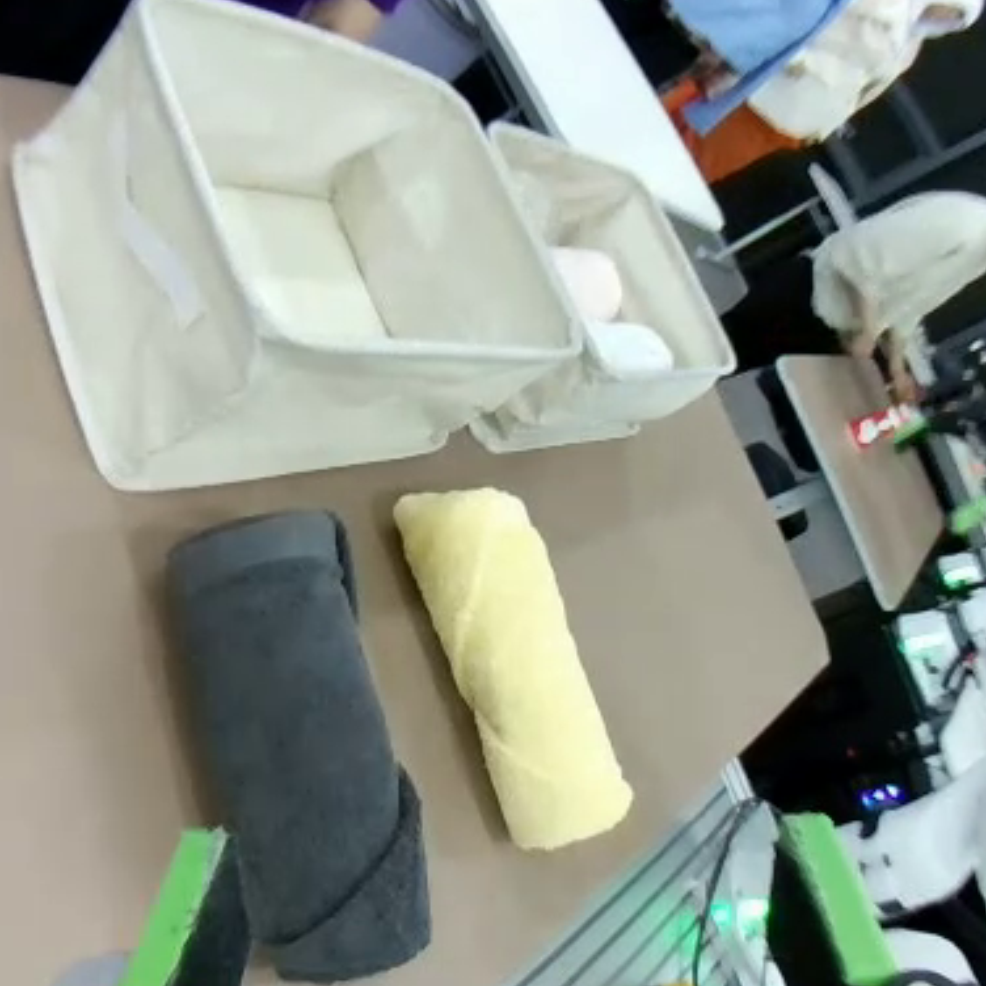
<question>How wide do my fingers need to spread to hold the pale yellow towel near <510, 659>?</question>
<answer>Somewhere near 7.6 cm.</answer>
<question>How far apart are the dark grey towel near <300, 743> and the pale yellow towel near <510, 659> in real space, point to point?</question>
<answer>I get 17.7 cm.</answer>
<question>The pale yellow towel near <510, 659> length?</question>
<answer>Around 21.5 cm long.</answer>
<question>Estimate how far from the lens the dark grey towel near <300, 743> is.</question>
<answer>That's 38.8 cm.</answer>
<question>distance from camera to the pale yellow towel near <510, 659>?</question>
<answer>Depth: 53.8 cm.</answer>
